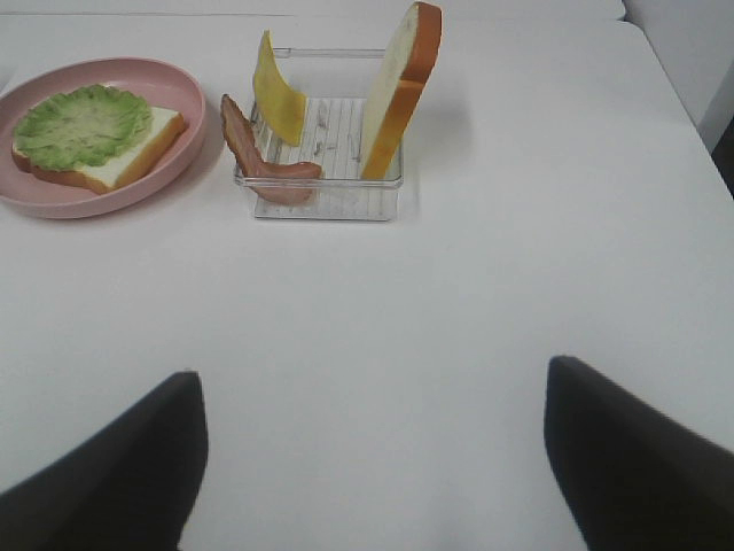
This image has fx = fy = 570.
Checking: how far is the point at (x=440, y=496) from my camera right now?
333 millimeters

Figure out whether the point at (x=225, y=229) or the point at (x=263, y=437) is nearer the camera.
the point at (x=263, y=437)

distance camera the point at (x=22, y=138)
502 millimeters

What's the camera's distance to the point at (x=271, y=479)?
341 millimeters

Depth of the point at (x=468, y=124) from the viewer?
554 millimeters

